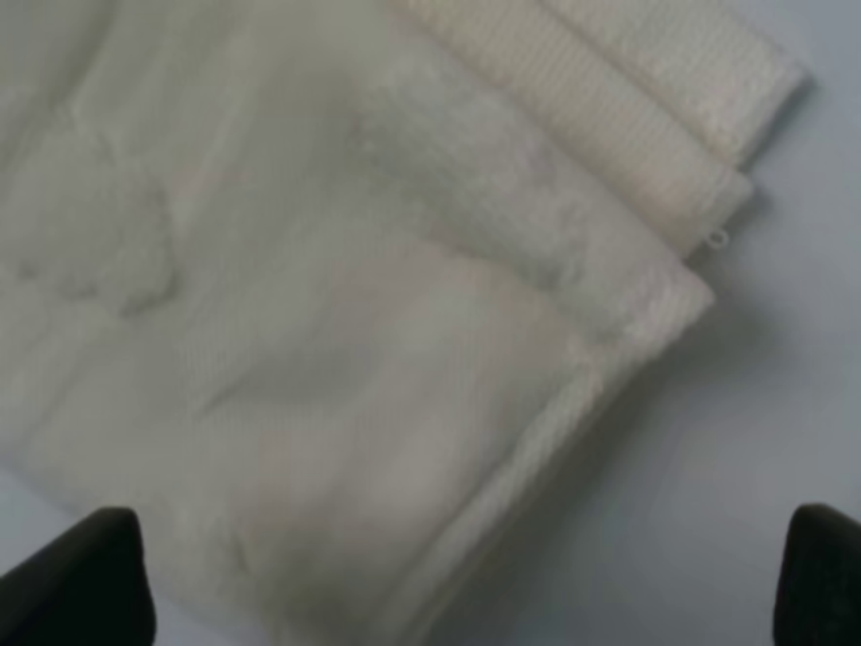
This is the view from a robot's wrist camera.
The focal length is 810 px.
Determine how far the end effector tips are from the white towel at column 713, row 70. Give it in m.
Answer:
~0.076 m
